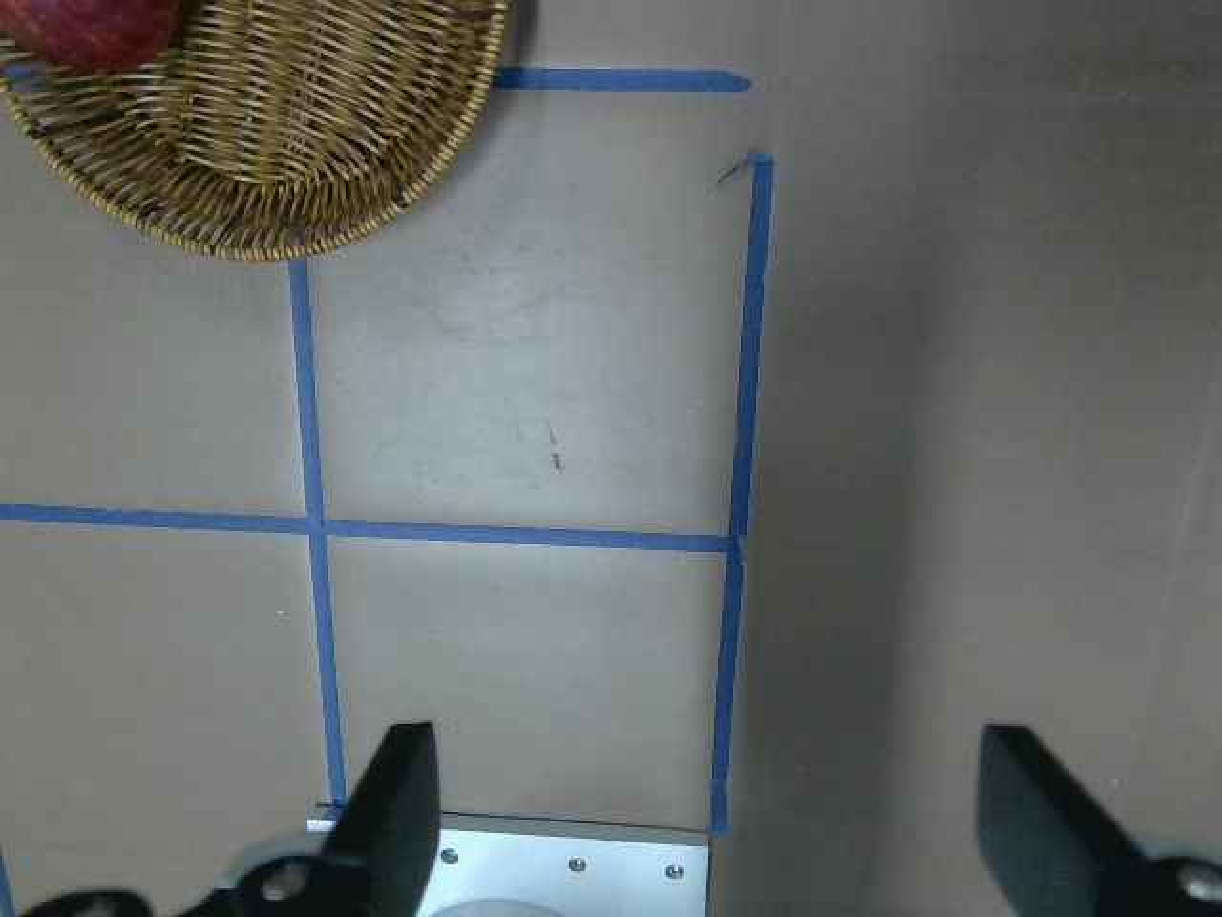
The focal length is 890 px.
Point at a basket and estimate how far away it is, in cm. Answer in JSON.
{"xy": [291, 123], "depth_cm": 41.5}
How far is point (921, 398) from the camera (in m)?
0.440
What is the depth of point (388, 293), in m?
0.442
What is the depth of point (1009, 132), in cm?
40.5
